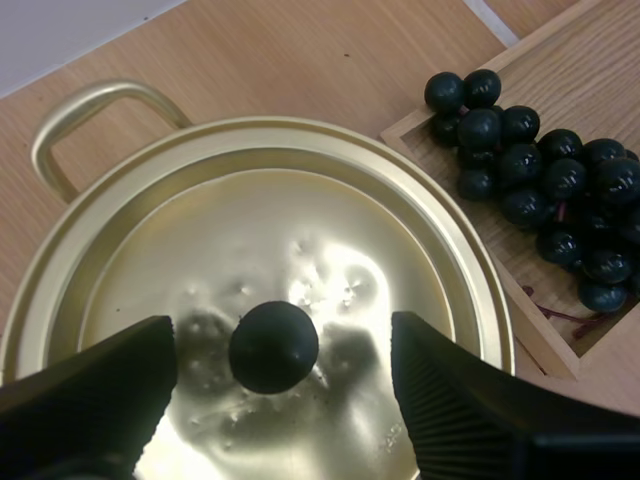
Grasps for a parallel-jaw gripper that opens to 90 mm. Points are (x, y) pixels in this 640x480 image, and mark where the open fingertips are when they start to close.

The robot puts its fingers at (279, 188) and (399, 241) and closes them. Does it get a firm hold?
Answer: No

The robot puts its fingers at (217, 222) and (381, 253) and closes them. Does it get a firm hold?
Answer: No

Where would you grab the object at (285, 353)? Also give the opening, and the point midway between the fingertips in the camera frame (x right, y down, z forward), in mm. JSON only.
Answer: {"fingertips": [[205, 319], [339, 369]], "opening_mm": 46, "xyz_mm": [-18, 34, 126]}

